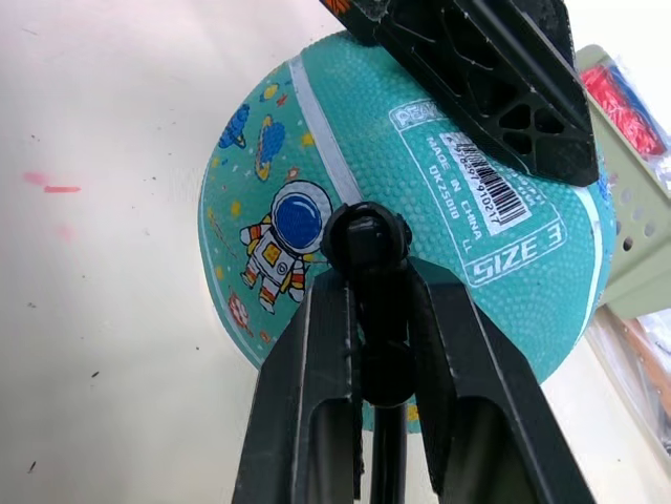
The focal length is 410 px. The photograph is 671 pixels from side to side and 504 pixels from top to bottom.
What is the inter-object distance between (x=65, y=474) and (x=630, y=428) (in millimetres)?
509

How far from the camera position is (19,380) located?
15.3cm

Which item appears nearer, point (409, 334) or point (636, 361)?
point (409, 334)

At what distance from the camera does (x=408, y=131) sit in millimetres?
106

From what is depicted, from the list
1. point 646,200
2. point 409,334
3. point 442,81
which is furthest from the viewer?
point 646,200

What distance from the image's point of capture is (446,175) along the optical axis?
104 millimetres

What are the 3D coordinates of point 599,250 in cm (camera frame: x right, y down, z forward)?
(7.6, 0.1, 11.7)

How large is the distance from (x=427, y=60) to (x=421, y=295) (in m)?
0.068

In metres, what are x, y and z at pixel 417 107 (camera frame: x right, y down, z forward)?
(0.021, -0.038, 0.109)

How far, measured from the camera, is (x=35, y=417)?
15.1cm

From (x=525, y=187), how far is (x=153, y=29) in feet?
0.874

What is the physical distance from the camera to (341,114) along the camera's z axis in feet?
0.366

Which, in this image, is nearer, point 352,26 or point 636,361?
point 352,26

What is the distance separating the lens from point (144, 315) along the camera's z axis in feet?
0.621

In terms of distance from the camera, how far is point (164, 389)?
18.2 cm

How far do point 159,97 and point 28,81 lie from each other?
0.065 meters

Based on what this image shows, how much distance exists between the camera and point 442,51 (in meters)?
0.106
